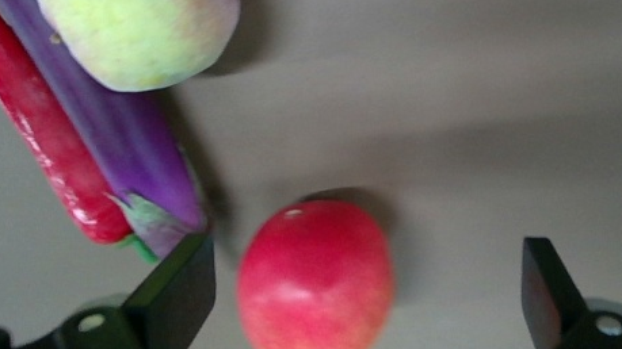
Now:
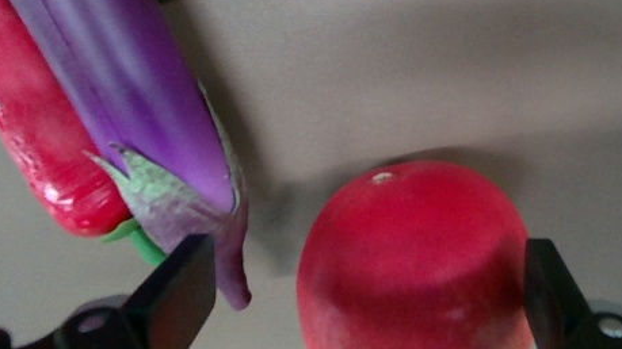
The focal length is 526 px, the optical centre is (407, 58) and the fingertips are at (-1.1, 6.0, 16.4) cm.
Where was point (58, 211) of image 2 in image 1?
[85, 228]
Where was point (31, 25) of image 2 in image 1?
[70, 113]
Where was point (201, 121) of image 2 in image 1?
[178, 171]
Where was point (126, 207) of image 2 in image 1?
[130, 227]
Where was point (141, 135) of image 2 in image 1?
[139, 184]
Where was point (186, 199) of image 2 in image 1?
[169, 223]
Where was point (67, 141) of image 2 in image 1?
[92, 183]
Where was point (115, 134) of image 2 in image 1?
[124, 183]
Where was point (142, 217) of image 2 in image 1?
[141, 233]
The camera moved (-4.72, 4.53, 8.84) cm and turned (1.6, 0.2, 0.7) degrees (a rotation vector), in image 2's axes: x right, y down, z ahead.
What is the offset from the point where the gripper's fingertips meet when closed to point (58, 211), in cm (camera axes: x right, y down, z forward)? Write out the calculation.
In image 1: (85, 228)
Lens distortion: small
With the camera's turn undone = (85, 228) rotated by (-1.6, -0.2, -0.7) degrees = (82, 249)
Disparity in y = 249 - 211 = 38 px
Pixels from centre = 249 - 58 = 191 px
Depth = (focal length * move down - pixels from centre * move ahead) / disparity = (526 * 4.53 - 191 * 8.84) / 38 = (2382.78 - 1688.44) / 38 = 694.34 / 38 = 18.3 cm
Right of the camera: about -12.3 cm
Down from the camera: about 5.4 cm
From the fingertips = (right, down, depth) - fingertips = (-12.3, 5.4, 18.3) - (-1.1, 6.0, 16.4) = (-11.2, -0.6, 1.9) cm
Is that point where the fingertips would close? no
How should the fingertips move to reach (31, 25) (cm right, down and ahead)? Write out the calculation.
In image 1: (70, 113)
Lens distortion: small
With the camera's turn undone = (70, 113) rotated by (-1.6, -0.2, -0.7) degrees = (67, 132)
Disparity in y = 132 - 25 = 107 px
Pixels from centre = 132 - 58 = 74 px
Depth = (focal length * move down - pixels from centre * move ahead) / disparity = (526 * 4.53 - 74 * 8.84) / 107 = (2382.78 - 654.16) / 107 = 1728.62 / 107 = 16.2 cm
Right of the camera = (x - centre x) * depth / focal length = (31 - 407) * 16.2 / 526 = -11.6 cm
Down from the camera = (y - centre y) * depth / focal length = (25 - 58) * 16.2 / 526 = -1.0 cm
From the fingertips = (right, down, depth) - fingertips = (-11.6, -1.0, 16.2) - (-1.1, 6.0, 16.4) = (-10.5, -7.0, -0.2) cm
Is that point where the fingertips would close? no
